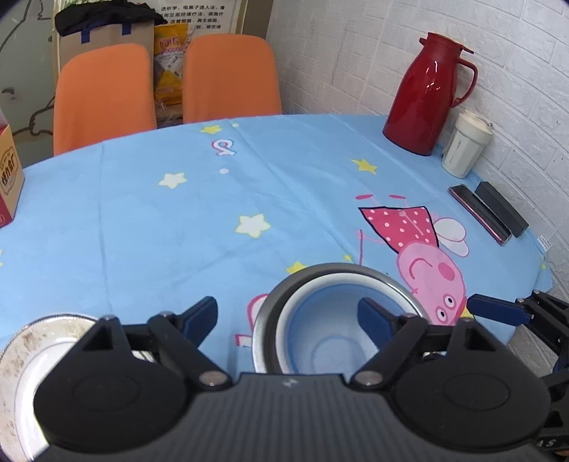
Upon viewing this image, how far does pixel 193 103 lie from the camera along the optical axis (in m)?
0.767

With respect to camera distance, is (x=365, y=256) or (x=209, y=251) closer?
(x=209, y=251)

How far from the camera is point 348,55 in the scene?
0.736 metres

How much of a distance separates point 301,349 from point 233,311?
0.067 metres

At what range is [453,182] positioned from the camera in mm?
498

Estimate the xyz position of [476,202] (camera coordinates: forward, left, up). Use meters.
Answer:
(0.442, -0.370, 0.069)

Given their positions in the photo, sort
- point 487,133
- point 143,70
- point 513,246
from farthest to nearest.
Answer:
point 143,70 > point 487,133 > point 513,246

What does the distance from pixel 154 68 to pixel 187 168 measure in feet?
3.140

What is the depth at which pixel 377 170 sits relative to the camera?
44.7cm

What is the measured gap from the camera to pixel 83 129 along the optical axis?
591 mm

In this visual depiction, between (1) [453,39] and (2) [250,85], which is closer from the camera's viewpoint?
(1) [453,39]

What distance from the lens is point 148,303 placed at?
203 mm

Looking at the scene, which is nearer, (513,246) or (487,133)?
(513,246)

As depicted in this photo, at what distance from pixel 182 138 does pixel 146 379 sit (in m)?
0.438

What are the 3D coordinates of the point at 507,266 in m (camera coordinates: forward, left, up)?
(0.339, -0.363, -0.050)

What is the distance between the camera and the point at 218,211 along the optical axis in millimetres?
301

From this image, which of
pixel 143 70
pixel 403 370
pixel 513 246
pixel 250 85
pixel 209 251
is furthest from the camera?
pixel 250 85

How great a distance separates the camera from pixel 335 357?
0.203 metres

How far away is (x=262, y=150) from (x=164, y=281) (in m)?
0.275

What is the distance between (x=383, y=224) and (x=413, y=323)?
263 millimetres

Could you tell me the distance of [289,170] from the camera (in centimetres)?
38.7

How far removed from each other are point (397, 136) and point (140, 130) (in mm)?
743

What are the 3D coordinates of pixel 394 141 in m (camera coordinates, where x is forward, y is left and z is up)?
(0.563, -0.236, 0.223)
